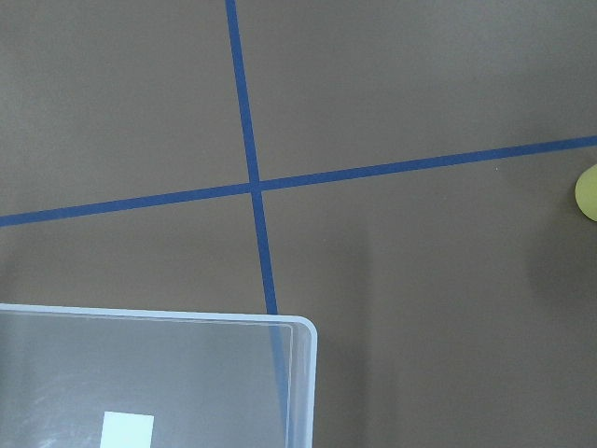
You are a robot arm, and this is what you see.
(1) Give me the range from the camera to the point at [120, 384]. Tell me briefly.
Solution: That's 399 mm.
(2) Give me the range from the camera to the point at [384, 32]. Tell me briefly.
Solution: That's 447 mm.
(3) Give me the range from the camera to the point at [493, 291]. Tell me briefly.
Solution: That's 419 mm.
